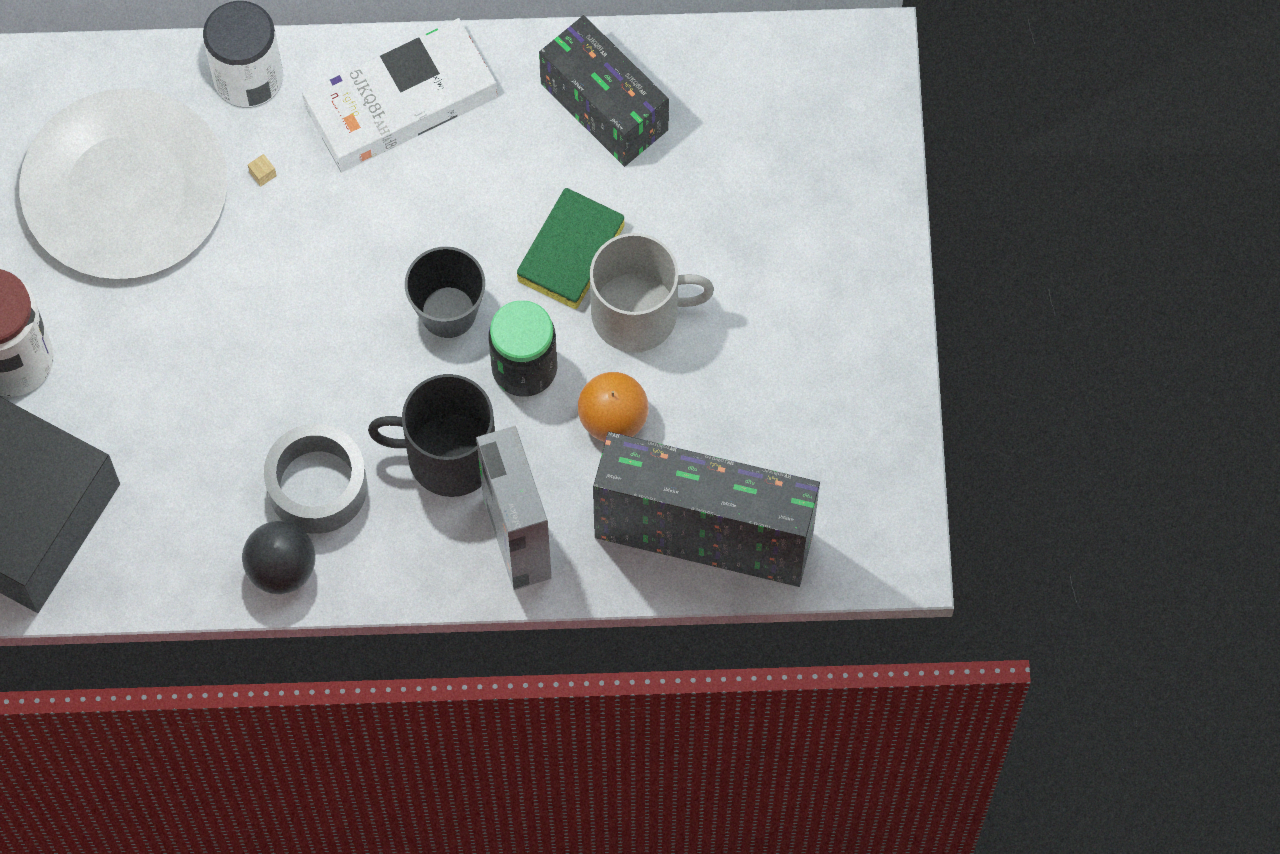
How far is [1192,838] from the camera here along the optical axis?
4.707 metres

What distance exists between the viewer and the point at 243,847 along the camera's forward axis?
3.735m

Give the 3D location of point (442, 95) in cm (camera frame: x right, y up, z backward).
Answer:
(-20.6, 34.6, -402.7)

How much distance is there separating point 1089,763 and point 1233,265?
69.5cm

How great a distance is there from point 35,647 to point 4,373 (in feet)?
3.187

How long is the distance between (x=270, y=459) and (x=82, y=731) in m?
0.597

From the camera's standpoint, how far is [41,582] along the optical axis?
3.829m

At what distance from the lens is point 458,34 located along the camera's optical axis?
4.052 meters

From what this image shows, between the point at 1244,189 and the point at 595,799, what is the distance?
5.745 ft

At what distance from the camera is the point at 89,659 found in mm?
4786

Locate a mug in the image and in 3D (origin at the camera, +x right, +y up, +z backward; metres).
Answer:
(442, 433), at (-0.201, -0.007, -3.933)

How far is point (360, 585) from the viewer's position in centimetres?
388.1

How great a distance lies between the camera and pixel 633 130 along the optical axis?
3974mm

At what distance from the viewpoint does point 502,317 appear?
3863 millimetres

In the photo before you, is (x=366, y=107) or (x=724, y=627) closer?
(x=366, y=107)

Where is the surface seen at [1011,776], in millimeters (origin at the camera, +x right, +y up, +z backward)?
(455, -428, -4734)

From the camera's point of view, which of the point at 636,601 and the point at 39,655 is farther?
the point at 39,655

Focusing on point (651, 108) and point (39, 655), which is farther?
point (39, 655)
